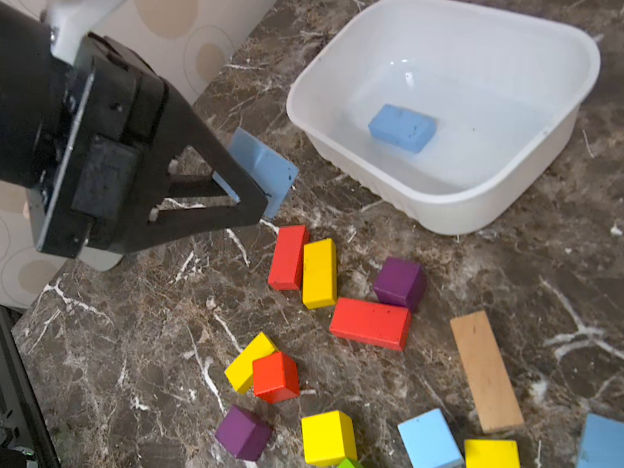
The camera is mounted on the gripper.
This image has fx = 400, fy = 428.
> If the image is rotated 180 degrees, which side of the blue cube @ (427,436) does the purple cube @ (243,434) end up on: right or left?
right
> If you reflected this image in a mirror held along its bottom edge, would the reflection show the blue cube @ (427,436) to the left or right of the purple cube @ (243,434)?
right
